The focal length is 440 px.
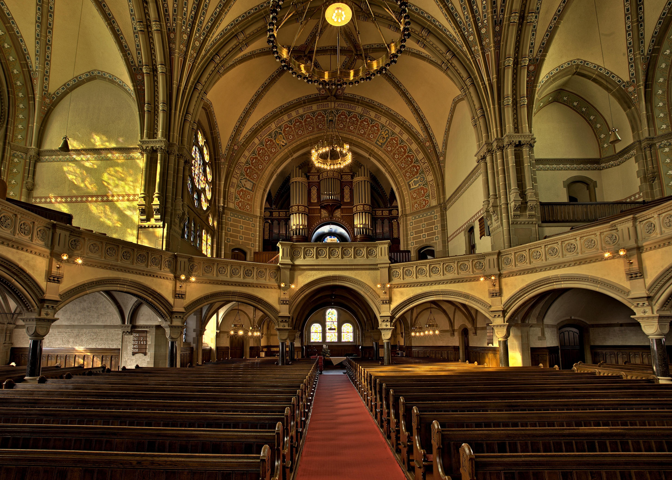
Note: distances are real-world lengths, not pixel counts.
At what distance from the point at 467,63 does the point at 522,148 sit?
4426mm

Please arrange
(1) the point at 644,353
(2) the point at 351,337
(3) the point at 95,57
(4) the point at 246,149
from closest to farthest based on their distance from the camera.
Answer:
(1) the point at 644,353 → (3) the point at 95,57 → (4) the point at 246,149 → (2) the point at 351,337

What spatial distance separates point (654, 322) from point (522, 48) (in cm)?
1171

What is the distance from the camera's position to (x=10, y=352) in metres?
16.9

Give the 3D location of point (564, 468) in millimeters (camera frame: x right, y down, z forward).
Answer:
(1890, 1886, 3633)

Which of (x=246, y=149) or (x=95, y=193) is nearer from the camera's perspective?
(x=95, y=193)

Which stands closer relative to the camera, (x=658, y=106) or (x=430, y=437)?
(x=430, y=437)

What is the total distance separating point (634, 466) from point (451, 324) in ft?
69.4

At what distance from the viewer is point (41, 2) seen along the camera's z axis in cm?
1727

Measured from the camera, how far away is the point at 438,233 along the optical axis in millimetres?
25328

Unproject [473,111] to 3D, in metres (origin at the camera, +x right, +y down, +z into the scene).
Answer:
(6.00, -5.62, 19.25)

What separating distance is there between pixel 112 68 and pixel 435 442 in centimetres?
2048

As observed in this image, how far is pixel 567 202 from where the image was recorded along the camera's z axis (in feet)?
59.4

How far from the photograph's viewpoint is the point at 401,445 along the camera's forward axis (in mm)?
6980

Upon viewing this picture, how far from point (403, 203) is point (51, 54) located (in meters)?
19.3

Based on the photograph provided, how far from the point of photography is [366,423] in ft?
33.6

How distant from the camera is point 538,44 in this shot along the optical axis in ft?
59.6

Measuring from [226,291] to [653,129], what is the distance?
18.7 metres

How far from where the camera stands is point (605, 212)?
17.5 m

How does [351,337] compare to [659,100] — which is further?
[351,337]

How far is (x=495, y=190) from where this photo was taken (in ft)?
59.2

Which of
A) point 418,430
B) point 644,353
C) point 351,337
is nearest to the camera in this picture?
point 418,430

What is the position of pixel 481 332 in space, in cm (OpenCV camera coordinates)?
(703, 449, 2128)
